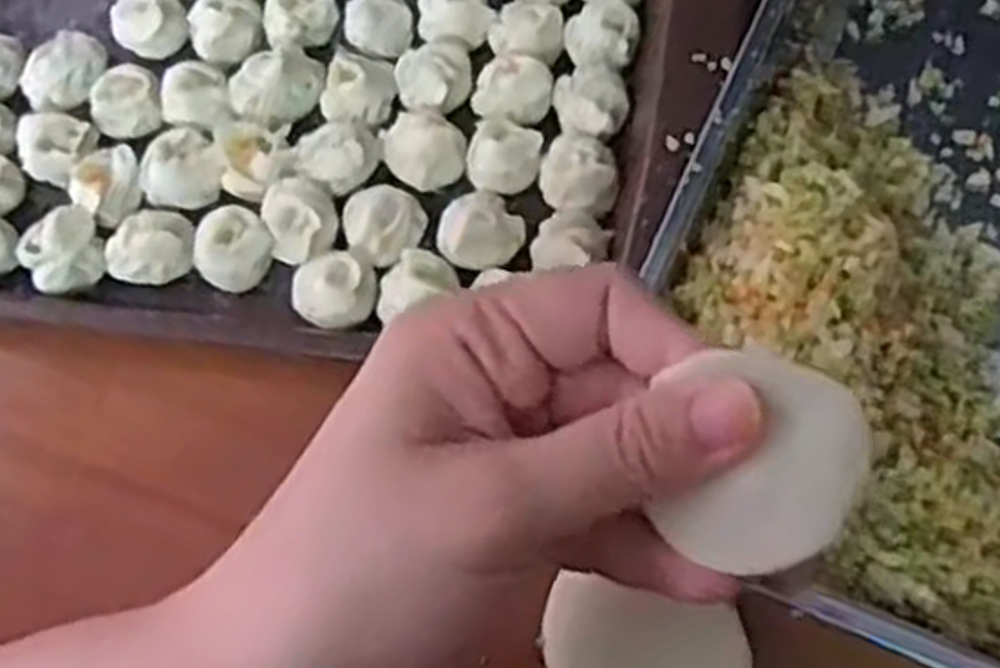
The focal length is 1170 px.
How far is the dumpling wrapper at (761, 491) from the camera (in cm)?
24.7
